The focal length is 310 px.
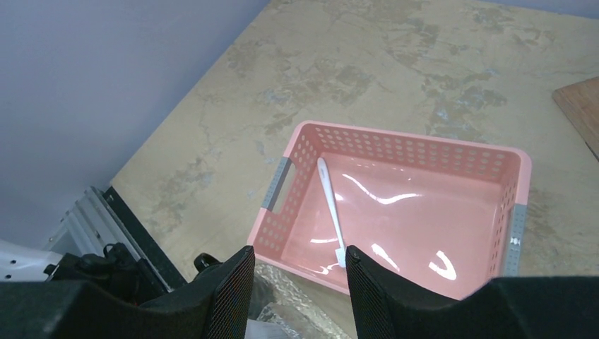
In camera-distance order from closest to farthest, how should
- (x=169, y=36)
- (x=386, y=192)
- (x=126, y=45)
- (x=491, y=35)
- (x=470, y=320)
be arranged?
(x=470, y=320), (x=386, y=192), (x=491, y=35), (x=126, y=45), (x=169, y=36)

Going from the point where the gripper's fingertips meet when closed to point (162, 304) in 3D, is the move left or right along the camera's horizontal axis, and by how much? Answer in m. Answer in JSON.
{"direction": "left", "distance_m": 0.031}

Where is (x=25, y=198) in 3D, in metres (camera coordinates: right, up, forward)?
(-0.569, -0.052, 0.616)

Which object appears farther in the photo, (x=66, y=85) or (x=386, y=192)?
(x=66, y=85)

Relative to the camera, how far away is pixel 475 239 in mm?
386

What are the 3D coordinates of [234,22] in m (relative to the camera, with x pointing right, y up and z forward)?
(-0.175, 0.378, 0.762)

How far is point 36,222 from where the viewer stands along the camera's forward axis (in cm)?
65.0

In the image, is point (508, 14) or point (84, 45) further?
point (84, 45)

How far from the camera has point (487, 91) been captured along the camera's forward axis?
46.6cm

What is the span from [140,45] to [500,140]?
68.8 cm

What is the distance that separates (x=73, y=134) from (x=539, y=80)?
84.1 cm

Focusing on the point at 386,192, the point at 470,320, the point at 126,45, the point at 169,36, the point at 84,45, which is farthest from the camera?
the point at 169,36

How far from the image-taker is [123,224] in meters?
0.623

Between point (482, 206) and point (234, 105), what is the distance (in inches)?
19.60

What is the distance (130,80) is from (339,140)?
48.8 centimetres

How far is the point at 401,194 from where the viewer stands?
44.4cm

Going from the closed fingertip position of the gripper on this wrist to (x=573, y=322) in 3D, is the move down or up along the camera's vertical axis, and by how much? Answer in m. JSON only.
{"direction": "up", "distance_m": 0.021}

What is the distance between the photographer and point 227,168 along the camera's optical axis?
1.921 ft

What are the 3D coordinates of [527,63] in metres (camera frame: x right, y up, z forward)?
(0.339, 0.167, 0.462)

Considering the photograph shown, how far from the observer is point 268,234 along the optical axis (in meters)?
0.430

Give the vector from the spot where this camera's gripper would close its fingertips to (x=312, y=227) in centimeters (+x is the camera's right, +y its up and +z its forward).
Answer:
(1.4, -4.7, 32.4)

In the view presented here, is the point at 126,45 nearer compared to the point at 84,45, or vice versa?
the point at 84,45

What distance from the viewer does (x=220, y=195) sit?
1.857ft

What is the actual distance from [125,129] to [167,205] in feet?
0.760

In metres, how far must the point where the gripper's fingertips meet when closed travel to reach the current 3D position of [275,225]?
0.300

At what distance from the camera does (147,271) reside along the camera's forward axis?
0.547 meters

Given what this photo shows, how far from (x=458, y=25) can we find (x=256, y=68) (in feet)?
1.333
